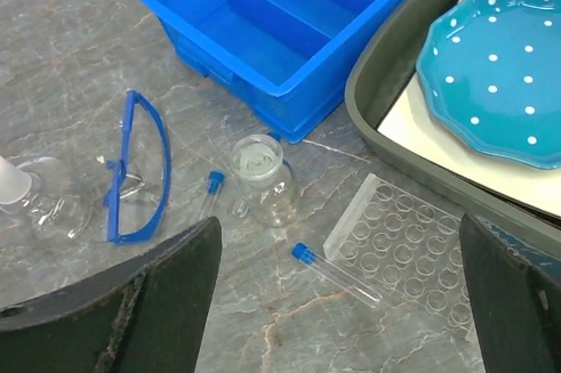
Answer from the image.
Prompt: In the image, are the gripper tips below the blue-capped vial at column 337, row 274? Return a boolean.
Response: false

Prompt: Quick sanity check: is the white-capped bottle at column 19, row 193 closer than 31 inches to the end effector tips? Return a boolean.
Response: true

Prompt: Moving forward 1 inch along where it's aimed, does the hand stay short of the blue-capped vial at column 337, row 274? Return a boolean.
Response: true

